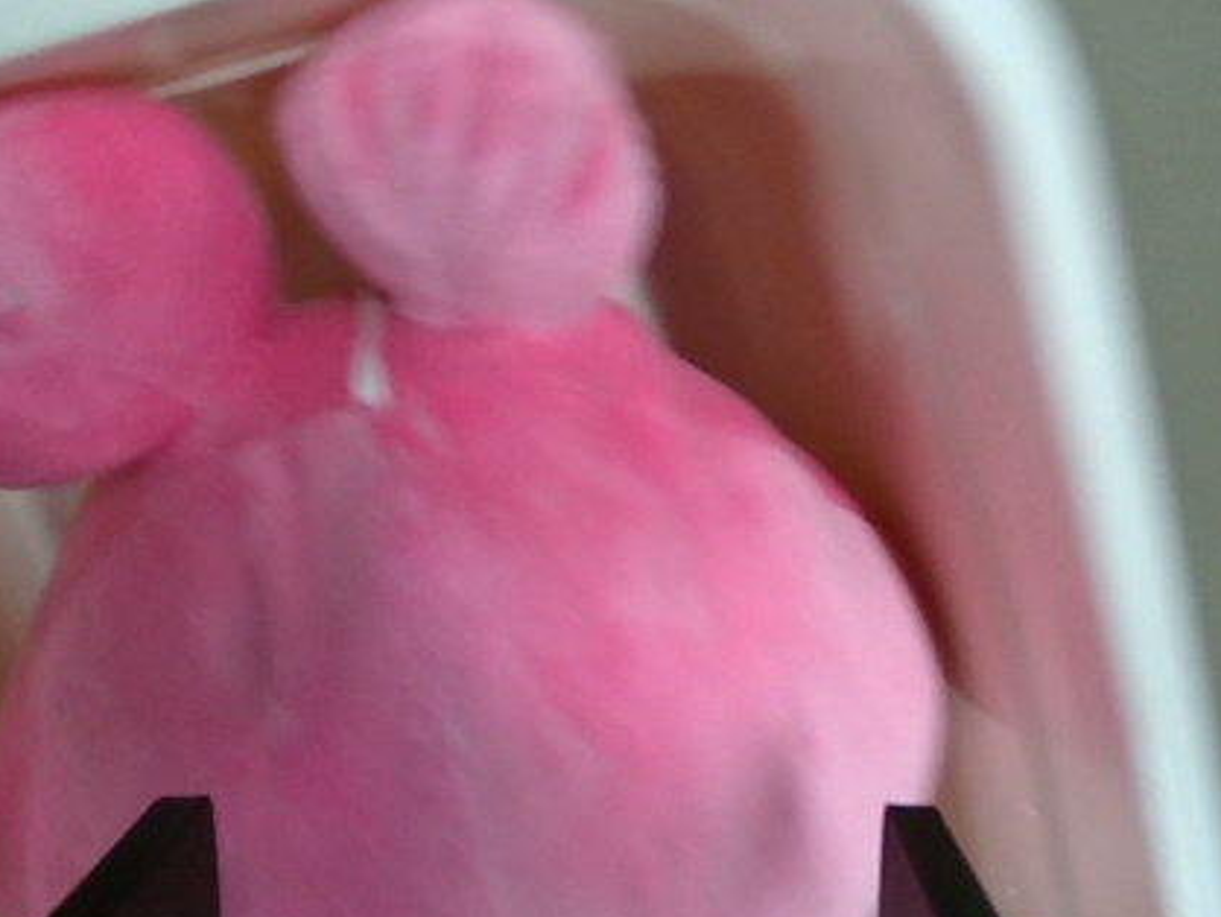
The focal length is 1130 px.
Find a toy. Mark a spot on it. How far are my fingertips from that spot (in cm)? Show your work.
Where the fingertips would meet: at (561, 833), depth ≈ 16.4 cm
Toy: at (541, 678), depth ≈ 17.2 cm
Ahead = object depth − fingertip depth = 17.2 − 16.4 = 0.8 cm
Right of the fingertips ≈ -0.3 cm
Down from the fingertips ≈ -2.1 cm
Straight-line distance = √(ahead² + right² + down²) = √(0.8² + (-0.3)² + (-2.1)²) = 2.3 cm
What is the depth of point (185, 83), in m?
0.191
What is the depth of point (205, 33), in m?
0.165
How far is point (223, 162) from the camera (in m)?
0.183
